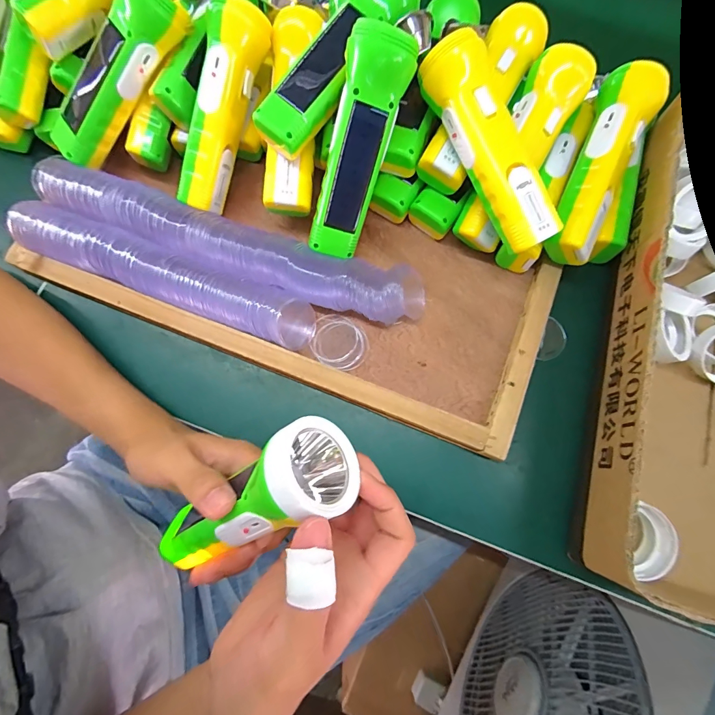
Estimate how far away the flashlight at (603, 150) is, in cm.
32.0
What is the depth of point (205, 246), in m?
0.320
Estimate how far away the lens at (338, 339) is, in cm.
33.6
